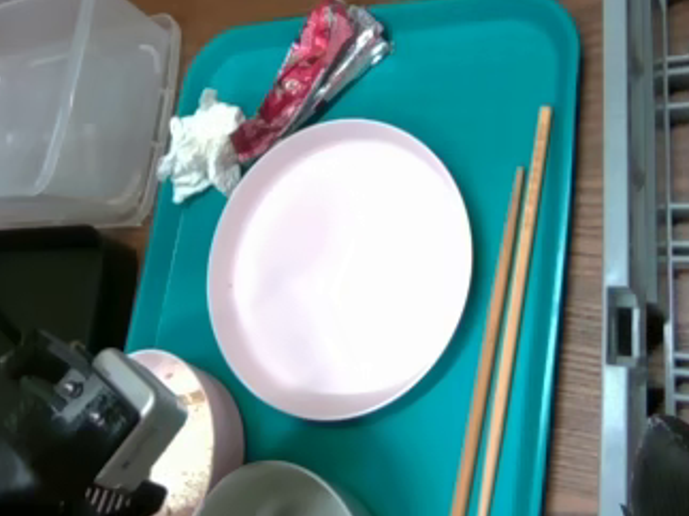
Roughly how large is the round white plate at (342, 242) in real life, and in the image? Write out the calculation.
Physical size ~ 18.3 cm
Opposite edges: (339, 122), (339, 418)
Size in pixels = 418 - 122 = 296 px
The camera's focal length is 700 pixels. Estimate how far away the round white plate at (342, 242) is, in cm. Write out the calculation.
Depth = focal length * physical size / size in pixels = 700 * 18.3 / 296 = 43.3 cm
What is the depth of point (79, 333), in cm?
56.0
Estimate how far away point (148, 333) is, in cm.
51.5
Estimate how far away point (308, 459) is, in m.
0.419
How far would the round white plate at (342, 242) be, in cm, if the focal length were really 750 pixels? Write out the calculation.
Depth = focal length * physical size / size in pixels = 750 * 18.3 / 296 = 46.4 cm
